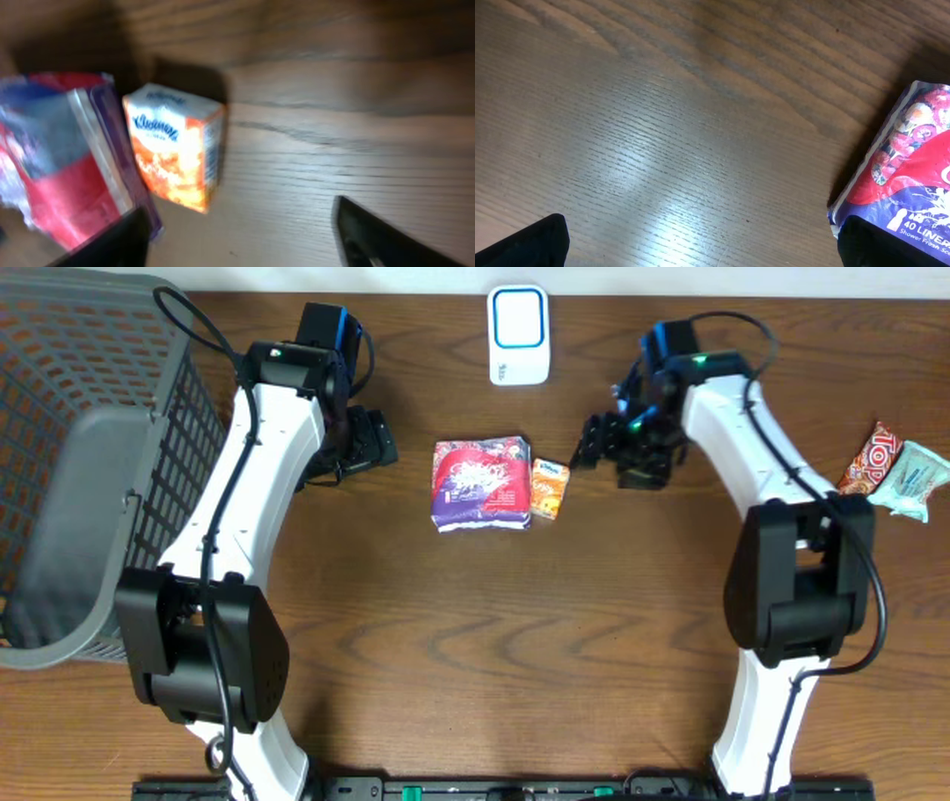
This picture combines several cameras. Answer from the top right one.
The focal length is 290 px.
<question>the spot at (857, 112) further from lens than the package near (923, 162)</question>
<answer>yes</answer>
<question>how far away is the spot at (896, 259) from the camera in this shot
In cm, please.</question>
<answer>I'd say 7 centimetres.</answer>
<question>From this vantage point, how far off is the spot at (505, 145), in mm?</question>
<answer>227 millimetres.</answer>
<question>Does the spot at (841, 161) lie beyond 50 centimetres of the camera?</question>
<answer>no</answer>
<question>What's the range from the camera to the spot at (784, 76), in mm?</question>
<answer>213 millimetres.</answer>
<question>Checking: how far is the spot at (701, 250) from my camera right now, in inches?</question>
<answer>It's 10 inches away.</answer>
